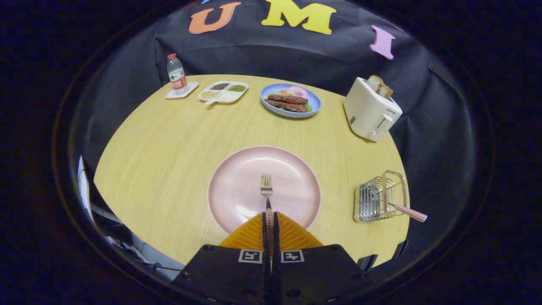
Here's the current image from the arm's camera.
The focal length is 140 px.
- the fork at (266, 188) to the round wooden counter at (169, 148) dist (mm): 270
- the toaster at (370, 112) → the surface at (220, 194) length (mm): 426
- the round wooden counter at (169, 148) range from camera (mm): 267
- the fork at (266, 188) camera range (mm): 238
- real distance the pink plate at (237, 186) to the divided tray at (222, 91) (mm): 372
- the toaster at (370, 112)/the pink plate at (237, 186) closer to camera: pink plate
